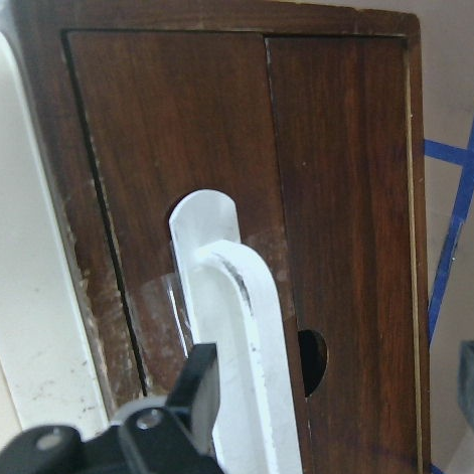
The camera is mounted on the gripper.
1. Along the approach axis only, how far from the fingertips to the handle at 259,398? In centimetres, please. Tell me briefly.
The approach-axis offset between the TCP and the handle at 259,398 is 1.4 centimetres.
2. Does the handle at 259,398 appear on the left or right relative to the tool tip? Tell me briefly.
With respect to the fingers, the handle at 259,398 is located on the left.
